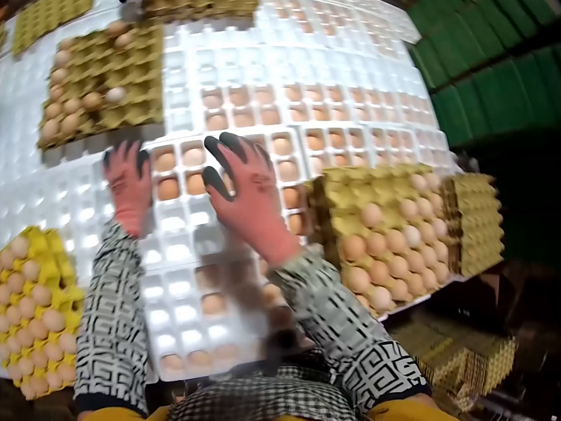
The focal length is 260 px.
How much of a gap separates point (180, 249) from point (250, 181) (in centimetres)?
25.8

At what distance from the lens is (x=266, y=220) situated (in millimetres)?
286

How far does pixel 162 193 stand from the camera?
0.459 meters

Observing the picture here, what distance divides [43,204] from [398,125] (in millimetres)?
908

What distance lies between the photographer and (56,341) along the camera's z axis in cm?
26.4

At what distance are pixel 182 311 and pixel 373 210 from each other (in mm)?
426

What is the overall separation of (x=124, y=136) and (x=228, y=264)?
0.332 meters

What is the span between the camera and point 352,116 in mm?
593

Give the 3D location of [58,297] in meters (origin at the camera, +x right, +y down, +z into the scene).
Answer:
(-0.362, 0.139, 0.283)

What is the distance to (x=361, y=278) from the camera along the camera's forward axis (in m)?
0.395

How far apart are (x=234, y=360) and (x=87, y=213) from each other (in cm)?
41.4

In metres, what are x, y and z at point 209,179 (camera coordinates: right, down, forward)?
(-0.085, -0.039, 0.302)

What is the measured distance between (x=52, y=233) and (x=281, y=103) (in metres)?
0.548

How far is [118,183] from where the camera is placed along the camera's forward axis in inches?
13.61

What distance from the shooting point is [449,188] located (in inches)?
24.66

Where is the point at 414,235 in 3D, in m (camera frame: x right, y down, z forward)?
(0.260, 0.043, 0.443)

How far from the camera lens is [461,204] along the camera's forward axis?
0.602m

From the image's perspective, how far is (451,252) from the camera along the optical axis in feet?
2.082
